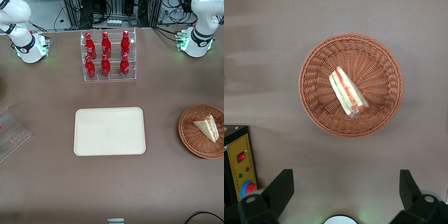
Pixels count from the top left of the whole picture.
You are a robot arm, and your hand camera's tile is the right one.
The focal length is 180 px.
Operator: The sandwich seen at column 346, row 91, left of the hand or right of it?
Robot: Left
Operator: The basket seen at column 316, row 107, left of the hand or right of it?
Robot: Left
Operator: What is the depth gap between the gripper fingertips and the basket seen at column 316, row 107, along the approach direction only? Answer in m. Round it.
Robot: About 0.39 meters
